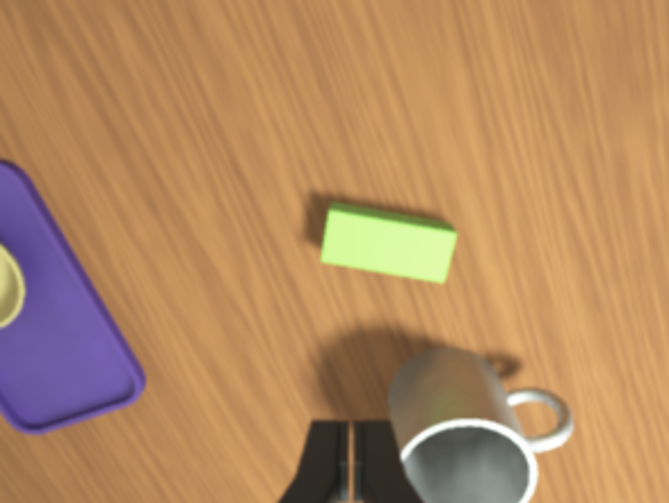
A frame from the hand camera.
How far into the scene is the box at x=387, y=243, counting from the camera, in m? 0.382
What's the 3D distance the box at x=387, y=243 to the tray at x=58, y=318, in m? 0.260
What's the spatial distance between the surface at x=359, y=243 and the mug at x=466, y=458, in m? 0.196
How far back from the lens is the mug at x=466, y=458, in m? 0.434
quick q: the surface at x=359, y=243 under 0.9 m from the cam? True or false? True.
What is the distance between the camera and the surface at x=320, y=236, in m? 0.409
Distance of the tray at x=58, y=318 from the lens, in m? 0.437
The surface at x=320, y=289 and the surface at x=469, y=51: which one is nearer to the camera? surface at x=469, y=51
